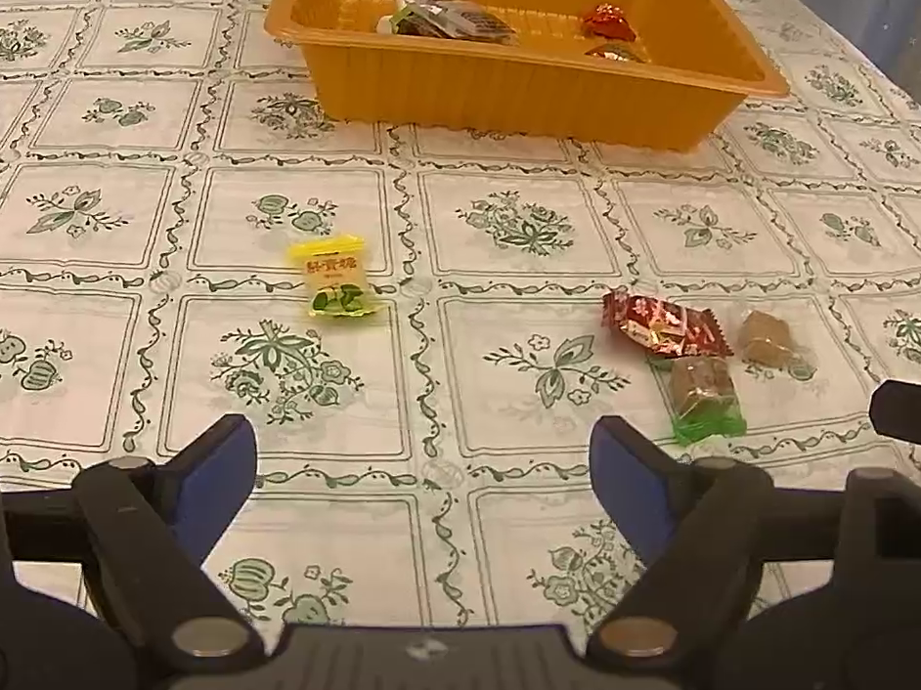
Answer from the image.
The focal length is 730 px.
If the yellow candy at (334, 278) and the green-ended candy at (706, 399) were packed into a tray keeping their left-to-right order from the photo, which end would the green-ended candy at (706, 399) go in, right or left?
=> right
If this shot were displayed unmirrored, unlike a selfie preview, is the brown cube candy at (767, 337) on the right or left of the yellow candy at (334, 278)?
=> right
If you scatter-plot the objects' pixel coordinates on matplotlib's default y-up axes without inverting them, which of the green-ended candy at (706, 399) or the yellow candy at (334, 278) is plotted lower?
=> the yellow candy
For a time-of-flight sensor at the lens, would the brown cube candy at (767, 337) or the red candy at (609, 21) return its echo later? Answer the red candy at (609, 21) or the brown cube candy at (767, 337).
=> the red candy
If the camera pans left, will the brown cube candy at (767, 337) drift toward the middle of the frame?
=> no
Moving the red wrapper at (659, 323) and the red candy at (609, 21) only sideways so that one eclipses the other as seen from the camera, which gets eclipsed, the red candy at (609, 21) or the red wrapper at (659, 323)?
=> the red candy
